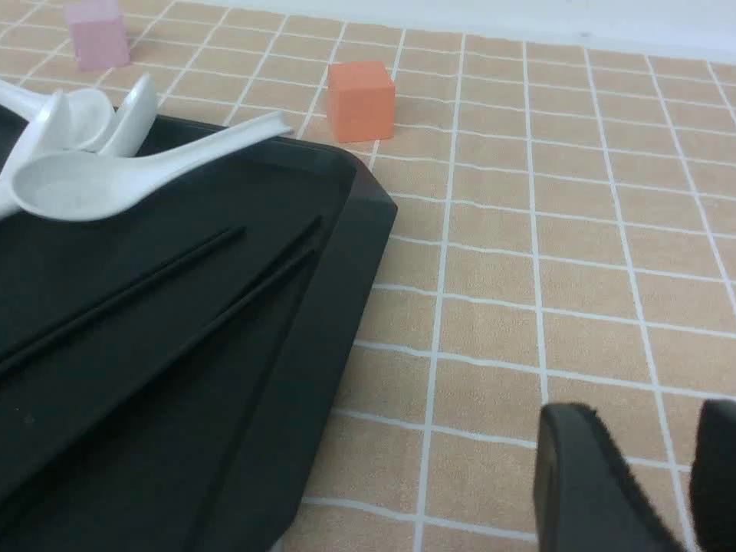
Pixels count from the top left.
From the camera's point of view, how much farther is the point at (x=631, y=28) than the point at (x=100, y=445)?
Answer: 11.1 inches.
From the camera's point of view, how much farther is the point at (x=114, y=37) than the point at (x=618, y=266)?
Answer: 5.1 inches.
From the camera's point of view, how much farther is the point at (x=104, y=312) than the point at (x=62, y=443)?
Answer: 2.2 inches.
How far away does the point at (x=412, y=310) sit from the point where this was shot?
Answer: 12.6 inches.
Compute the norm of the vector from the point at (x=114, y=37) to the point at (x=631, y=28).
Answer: 15.0 inches.
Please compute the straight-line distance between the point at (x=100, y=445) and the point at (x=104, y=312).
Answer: 2.8 inches.
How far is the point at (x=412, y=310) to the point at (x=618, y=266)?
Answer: 4.3 inches.
